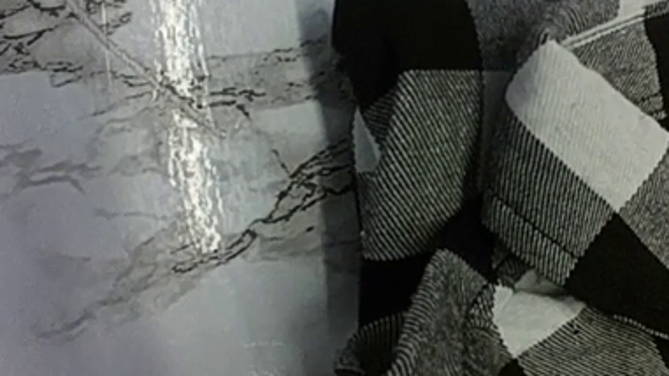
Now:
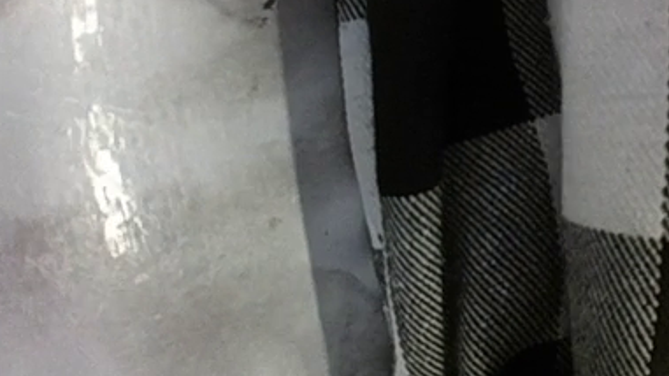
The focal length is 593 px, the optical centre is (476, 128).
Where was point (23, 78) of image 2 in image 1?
[210, 322]
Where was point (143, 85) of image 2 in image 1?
[285, 319]
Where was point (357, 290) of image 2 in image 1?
out of view
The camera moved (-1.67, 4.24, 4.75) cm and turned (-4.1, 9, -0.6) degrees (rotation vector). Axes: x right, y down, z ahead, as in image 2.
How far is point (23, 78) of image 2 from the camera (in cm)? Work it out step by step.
Same point in image 1: (210, 322)
Lens distortion: too large to triangulate
Depth ≈ 6.6 cm
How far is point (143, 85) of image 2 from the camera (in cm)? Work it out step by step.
Same point in image 1: (285, 319)
Lens distortion: too large to triangulate
Depth ≈ 7.9 cm
